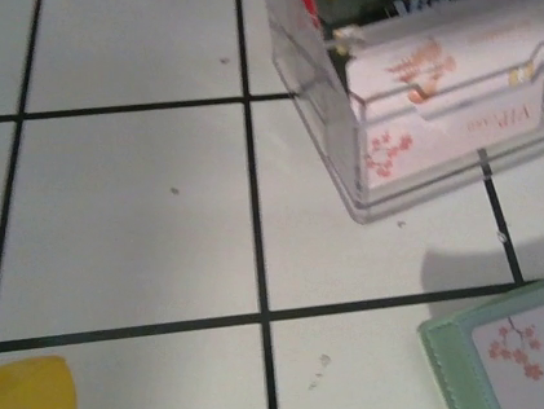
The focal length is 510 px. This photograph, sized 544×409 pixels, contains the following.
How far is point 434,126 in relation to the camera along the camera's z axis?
19.4cm

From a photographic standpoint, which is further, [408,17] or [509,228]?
[509,228]

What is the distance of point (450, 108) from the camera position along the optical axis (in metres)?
0.19

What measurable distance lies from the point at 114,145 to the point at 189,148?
32 millimetres

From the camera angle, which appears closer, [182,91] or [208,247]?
[208,247]

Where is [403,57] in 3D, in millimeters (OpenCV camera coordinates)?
(47, -52, 178)

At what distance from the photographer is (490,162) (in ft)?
0.70

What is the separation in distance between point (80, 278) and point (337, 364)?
0.10 metres

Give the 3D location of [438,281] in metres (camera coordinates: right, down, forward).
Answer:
(0.065, 0.030, 0.193)

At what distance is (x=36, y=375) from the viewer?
0.09 m

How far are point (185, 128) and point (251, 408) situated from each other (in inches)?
4.69

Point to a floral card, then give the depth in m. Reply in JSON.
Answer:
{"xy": [540, 383], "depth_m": 0.168}

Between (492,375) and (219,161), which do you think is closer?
(492,375)

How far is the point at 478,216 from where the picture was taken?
0.20 m

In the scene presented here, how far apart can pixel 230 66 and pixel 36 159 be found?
0.09 m

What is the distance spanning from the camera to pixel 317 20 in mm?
191

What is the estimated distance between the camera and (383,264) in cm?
19.7

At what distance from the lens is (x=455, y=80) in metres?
0.19
